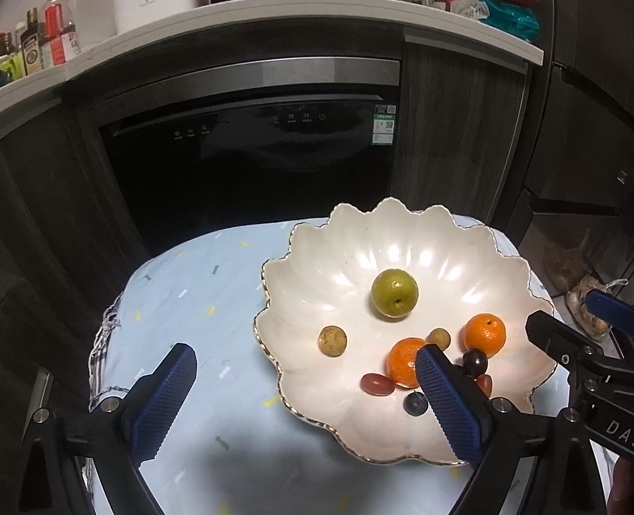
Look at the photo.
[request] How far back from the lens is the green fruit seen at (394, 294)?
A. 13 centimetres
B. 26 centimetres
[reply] B.
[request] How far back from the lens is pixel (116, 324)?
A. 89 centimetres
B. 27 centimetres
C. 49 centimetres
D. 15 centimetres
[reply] B.
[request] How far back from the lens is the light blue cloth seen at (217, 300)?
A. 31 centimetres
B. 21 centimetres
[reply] A.
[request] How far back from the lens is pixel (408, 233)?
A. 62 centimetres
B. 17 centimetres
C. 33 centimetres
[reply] C.
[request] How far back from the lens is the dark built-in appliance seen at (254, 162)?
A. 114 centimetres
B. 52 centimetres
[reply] B.
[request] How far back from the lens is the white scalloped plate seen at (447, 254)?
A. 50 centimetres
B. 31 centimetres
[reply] B.
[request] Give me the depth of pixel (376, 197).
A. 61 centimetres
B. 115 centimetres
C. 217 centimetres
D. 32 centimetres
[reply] A.
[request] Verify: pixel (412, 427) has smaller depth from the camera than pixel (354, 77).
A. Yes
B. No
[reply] A.
